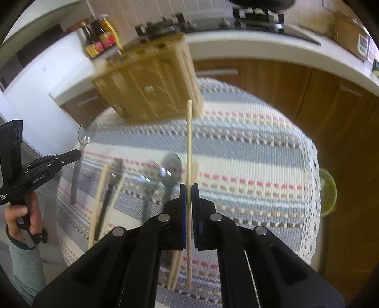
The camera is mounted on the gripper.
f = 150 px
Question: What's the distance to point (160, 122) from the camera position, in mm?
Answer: 310 millimetres

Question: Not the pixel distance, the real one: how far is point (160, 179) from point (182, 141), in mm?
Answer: 79 millimetres

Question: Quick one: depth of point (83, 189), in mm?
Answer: 282 millimetres

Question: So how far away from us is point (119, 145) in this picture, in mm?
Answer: 312 millimetres

